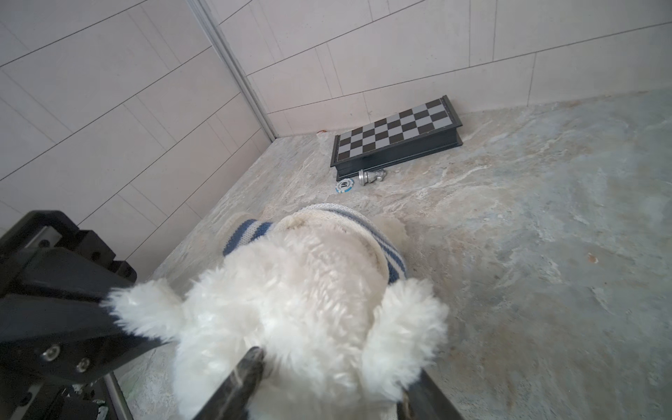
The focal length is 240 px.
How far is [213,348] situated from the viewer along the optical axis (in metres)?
0.096

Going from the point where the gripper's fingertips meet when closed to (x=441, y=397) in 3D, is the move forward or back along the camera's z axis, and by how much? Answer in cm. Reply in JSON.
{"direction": "back", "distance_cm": 2.6}

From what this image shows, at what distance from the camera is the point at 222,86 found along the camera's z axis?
0.748 m

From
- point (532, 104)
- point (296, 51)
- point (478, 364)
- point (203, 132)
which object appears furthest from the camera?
point (203, 132)

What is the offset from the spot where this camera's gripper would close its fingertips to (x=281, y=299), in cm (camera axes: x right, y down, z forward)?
(-1.7, -2.2, 0.6)

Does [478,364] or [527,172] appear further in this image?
[527,172]

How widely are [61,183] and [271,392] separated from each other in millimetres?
729

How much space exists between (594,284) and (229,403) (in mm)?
337

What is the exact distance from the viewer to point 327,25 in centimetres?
53.8

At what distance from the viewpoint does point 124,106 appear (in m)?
0.584

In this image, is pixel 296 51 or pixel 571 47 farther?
pixel 296 51

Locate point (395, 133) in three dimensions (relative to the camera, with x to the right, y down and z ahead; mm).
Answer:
(146, -176, 480)

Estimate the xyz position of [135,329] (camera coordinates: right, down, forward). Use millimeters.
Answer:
(-90, 46, 113)

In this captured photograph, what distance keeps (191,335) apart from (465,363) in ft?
0.827

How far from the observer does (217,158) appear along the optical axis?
0.766 metres

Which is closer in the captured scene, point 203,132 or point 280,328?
point 280,328

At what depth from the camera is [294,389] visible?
8.1 cm

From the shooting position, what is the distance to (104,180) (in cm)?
57.5

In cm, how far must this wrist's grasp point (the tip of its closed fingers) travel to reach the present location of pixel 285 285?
3.2

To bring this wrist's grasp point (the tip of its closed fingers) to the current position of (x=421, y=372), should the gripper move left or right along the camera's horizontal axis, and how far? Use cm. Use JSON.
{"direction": "right", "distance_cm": 3.3}

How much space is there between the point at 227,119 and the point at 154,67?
210 mm

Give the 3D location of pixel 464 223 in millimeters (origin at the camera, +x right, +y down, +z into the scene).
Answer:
(198, -4, 331)

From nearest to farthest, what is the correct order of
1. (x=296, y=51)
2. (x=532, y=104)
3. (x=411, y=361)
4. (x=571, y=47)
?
(x=411, y=361)
(x=571, y=47)
(x=532, y=104)
(x=296, y=51)

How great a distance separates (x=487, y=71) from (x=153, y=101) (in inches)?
30.79

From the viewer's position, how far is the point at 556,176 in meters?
0.320

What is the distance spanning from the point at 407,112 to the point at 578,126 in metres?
0.270

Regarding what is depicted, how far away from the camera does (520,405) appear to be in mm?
201
